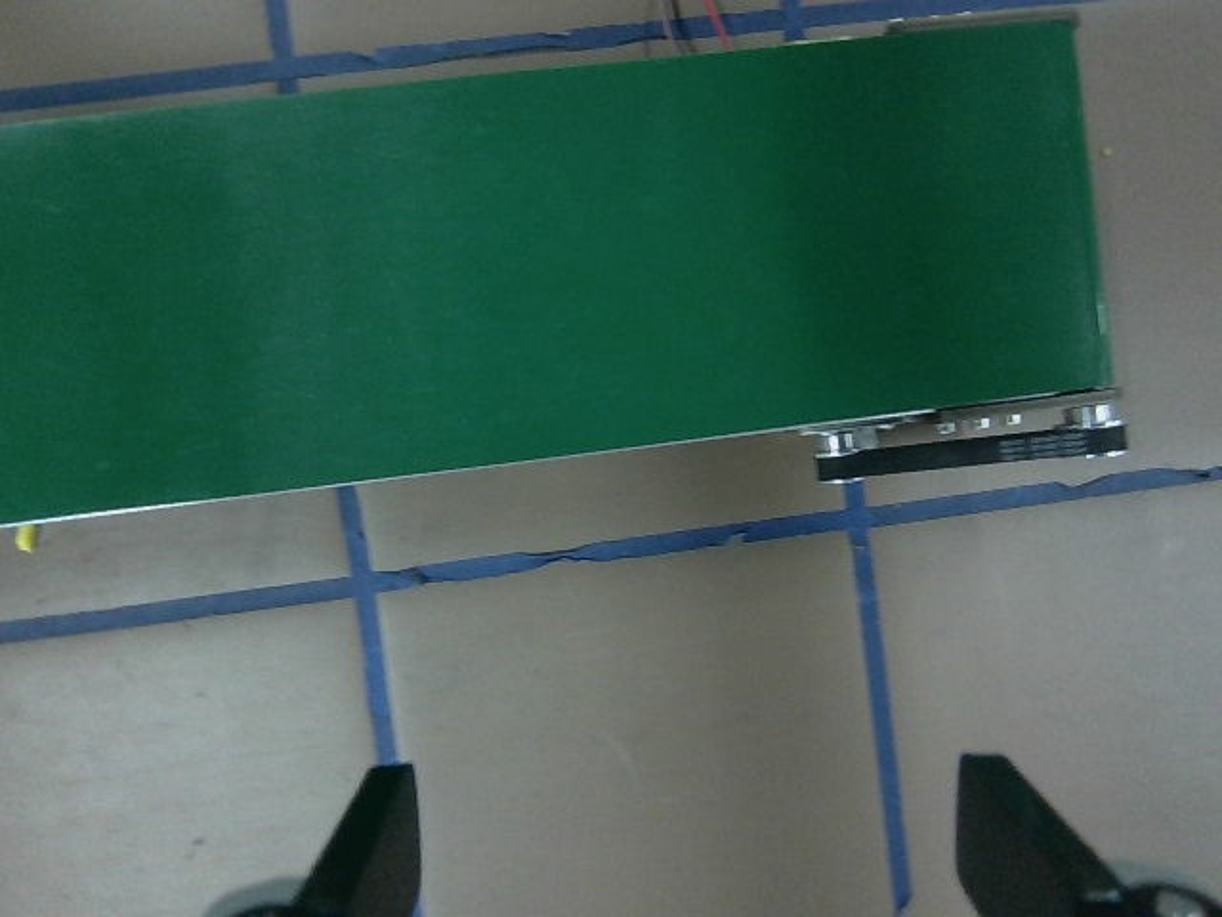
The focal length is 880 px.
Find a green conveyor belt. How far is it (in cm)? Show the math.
Position in the image: (308, 291)
Endpoints: (514, 74), (556, 456)
Span in pixels = √((556 − 514)² + (456 − 74)²) = 384 px
Actual span ≈ 14.8 cm
Distance from the camera = focal length × actual span / span in pixels = 880 × 14.8 / 384 = 33.9 cm
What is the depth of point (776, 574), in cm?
43.0
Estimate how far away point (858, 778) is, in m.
0.438
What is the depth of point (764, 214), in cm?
35.0
